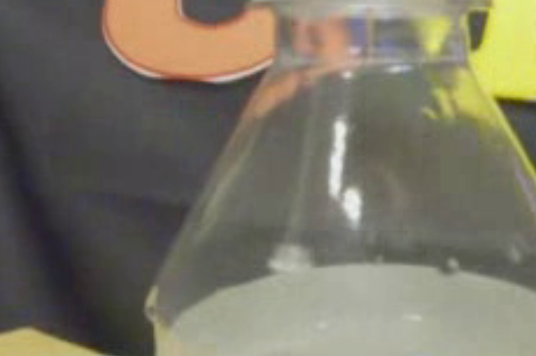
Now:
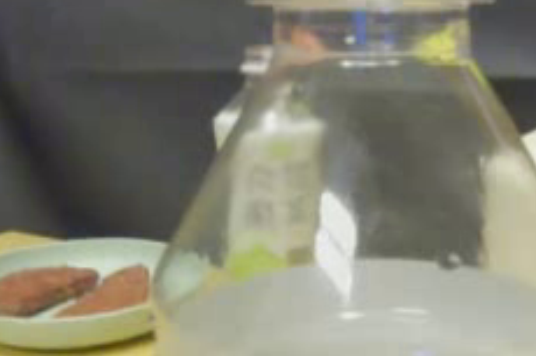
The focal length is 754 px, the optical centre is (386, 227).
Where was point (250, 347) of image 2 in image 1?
moved
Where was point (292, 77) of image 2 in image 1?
moved
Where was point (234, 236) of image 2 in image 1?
moved
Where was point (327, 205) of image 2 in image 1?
moved
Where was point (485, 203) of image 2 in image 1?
moved
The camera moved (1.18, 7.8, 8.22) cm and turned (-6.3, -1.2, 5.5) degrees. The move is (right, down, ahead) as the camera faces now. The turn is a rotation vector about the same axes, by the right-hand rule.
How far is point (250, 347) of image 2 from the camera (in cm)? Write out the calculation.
In image 1: it moved, so can't triangulate
Depth ≈ 9.1 cm
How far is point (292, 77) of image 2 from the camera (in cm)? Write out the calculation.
In image 1: it moved, so can't triangulate
Depth ≈ 9.9 cm
